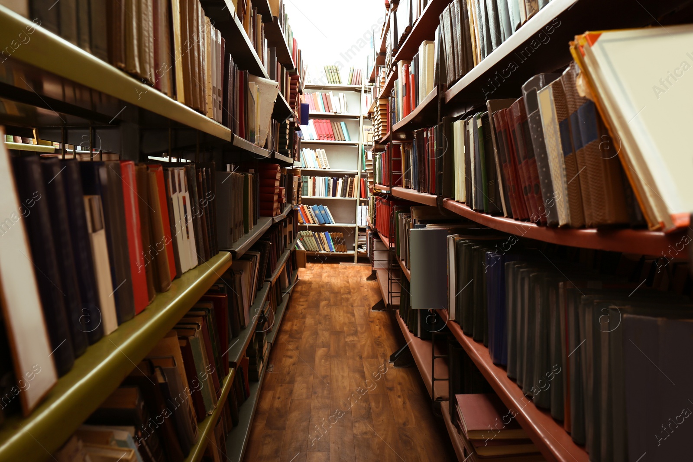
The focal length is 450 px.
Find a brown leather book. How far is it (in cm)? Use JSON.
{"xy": [594, 159], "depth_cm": 67.9}
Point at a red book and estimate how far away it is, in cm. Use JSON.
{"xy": [134, 235], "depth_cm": 81.0}
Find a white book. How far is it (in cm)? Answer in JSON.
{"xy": [101, 263], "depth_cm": 69.5}
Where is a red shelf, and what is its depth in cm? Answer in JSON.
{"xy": [576, 236], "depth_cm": 74.4}
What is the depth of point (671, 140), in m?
0.58
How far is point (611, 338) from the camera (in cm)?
71.2
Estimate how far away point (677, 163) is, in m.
0.57
